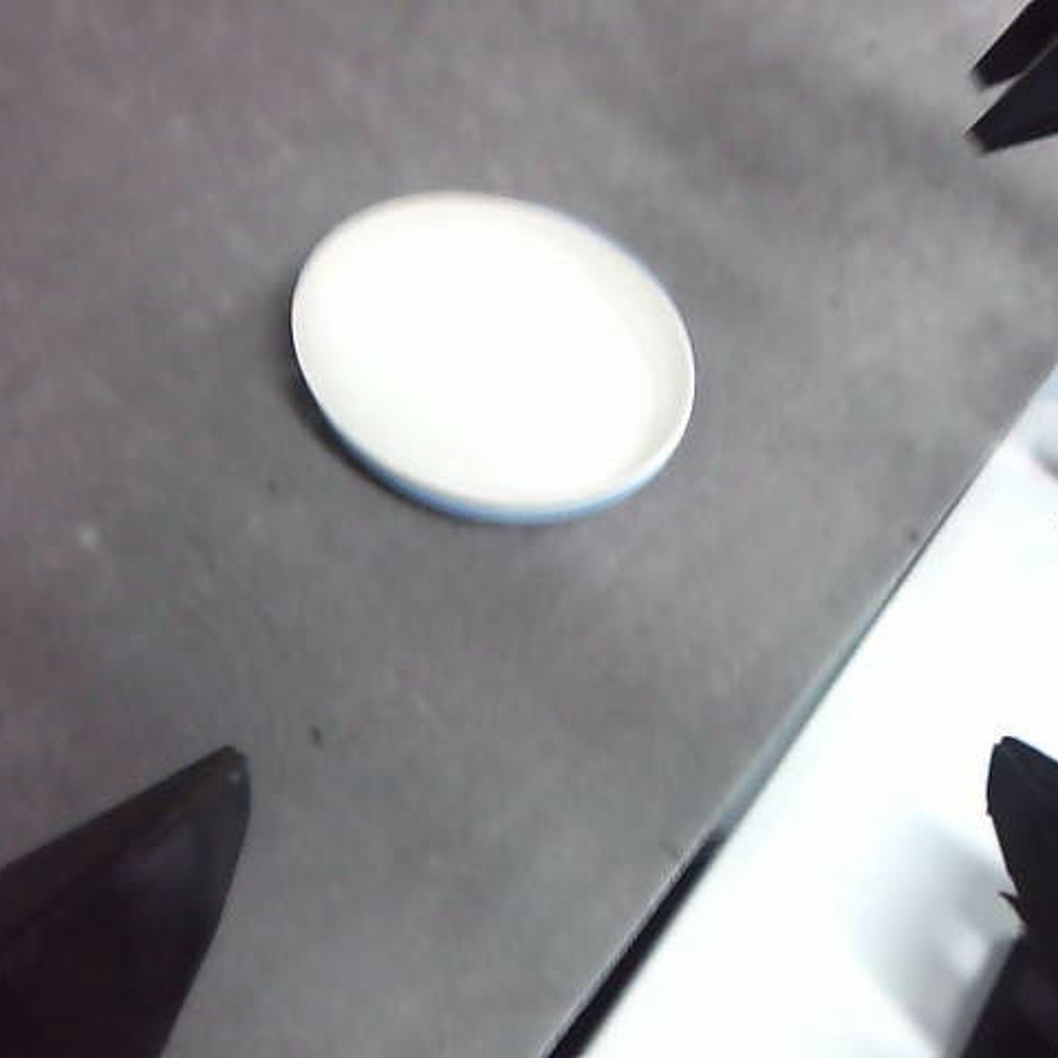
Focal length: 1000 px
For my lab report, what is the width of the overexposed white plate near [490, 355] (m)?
0.201
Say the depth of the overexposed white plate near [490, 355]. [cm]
52.7
